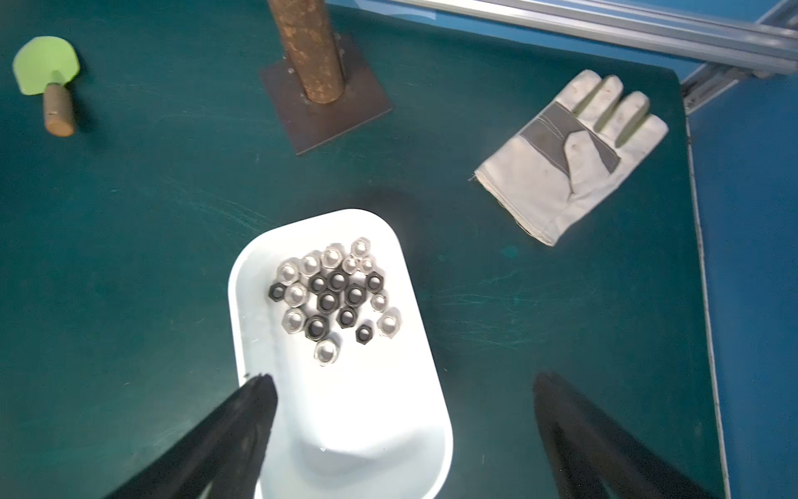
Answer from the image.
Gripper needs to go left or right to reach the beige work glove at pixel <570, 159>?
right
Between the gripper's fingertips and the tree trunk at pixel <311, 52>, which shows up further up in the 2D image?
the tree trunk at pixel <311, 52>
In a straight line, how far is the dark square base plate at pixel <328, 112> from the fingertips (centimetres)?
37.6 centimetres
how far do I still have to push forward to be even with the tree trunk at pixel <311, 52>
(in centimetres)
29.9 centimetres
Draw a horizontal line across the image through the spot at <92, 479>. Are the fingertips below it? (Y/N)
N
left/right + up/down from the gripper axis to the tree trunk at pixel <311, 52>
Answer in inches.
3.8 inches to the left and 5.0 inches up
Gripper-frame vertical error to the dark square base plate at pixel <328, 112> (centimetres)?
6.7 centimetres up
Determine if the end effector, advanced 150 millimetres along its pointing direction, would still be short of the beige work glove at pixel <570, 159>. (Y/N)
Y
